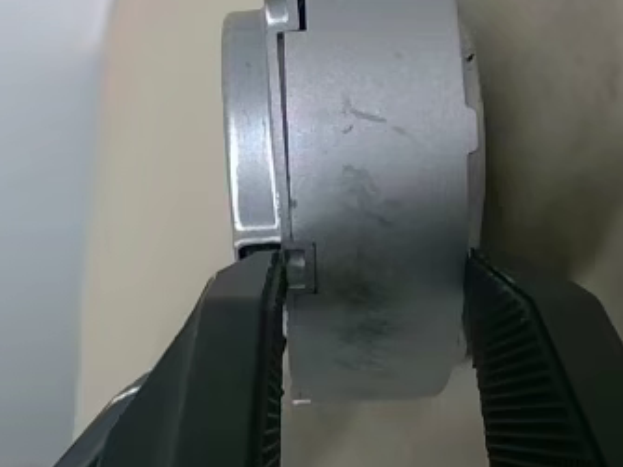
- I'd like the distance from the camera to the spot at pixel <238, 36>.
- 10.1 centimeters
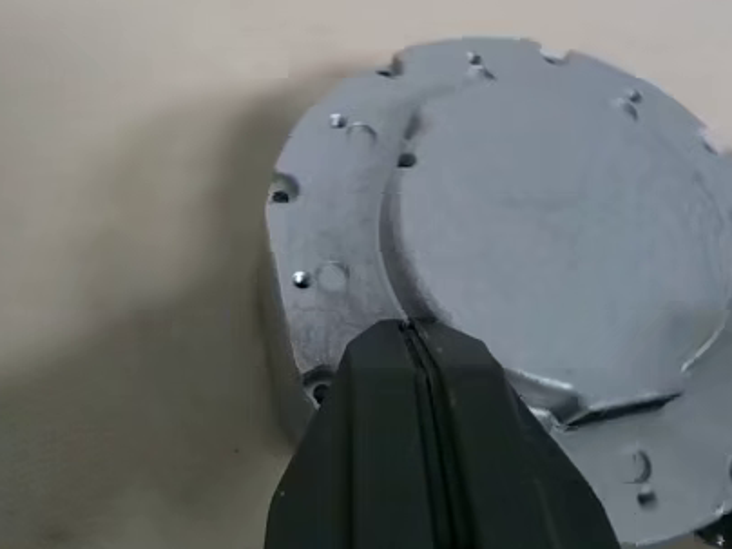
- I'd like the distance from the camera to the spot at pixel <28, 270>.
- 11.6 centimeters
